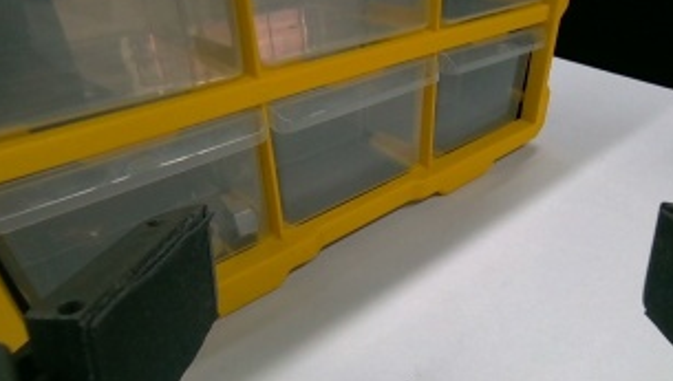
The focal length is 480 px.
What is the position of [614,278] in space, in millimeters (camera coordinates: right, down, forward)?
(164, 52, 268)

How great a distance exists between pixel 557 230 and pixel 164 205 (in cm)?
24.1

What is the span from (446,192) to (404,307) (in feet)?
0.372

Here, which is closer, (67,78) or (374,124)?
(67,78)

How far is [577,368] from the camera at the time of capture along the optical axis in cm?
22.1

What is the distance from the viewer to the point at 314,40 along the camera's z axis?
241mm

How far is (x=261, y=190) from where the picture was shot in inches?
10.12

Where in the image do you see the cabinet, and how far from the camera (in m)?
(241,98), 0.220 m

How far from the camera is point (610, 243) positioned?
0.294 metres

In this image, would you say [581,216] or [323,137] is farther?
[581,216]

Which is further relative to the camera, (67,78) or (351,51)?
(351,51)

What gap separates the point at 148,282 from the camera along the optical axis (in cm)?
7.4

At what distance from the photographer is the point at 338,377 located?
226 mm

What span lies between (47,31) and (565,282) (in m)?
0.274

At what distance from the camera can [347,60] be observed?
0.817ft

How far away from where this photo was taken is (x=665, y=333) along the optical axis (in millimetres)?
85

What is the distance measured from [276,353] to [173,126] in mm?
120

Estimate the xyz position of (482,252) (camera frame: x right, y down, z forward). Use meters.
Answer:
(0.092, 0.039, 0.294)
